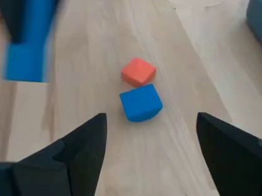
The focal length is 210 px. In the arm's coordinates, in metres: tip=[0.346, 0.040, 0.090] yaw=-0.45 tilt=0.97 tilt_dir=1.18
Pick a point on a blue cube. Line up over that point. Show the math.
Blue cube: pixel (141, 103)
Going straight down, the gripper lands at: (152, 167)
Offset right in the picture ≈ -0.008 m
Offset up in the picture ≈ 0.057 m
Picture right, in the arm's axes = (cos(yaw), sin(yaw)) = (cos(-0.45), sin(-0.45)) = (0.900, -0.435)
Picture up, in the arm's axes = (-sin(yaw), cos(yaw)) = (0.435, 0.900)
Move = offset right × picture right + offset up × picture up = -0.008 × (0.900, -0.435) + 0.057 × (0.435, 0.900) = (0.018, 0.055) m
Goal = tip + move = (0.346, 0.040) + (0.018, 0.055) = (0.364, 0.095) m
Length of the move = √(0.018² + 0.055²) = 0.058 m
Already lined up (within 0.02 m)? 0.058 ≥ 0.02, so no
